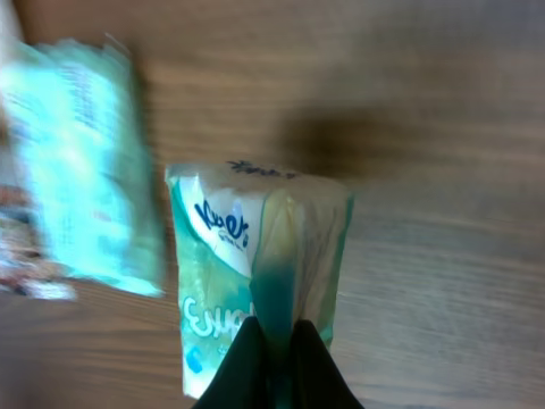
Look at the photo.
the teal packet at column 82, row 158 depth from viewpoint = 180 mm
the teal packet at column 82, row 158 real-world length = 127 mm
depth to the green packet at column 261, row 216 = 86 mm
